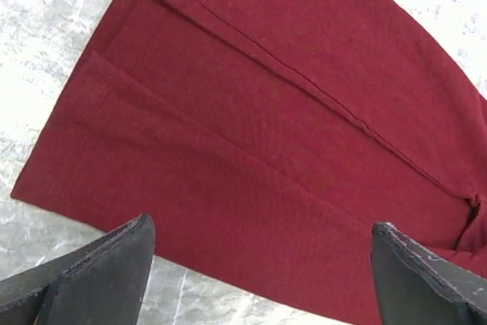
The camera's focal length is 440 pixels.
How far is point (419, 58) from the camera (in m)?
0.388
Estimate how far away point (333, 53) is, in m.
0.338
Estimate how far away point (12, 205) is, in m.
0.229
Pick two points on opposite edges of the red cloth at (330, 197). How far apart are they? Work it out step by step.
Physical span ~ 26.3 cm
Edge pixels: (288, 303), (405, 12)
Span in the image = sqrt((405 - 288)**2 + (303 - 12)**2) = 314 px
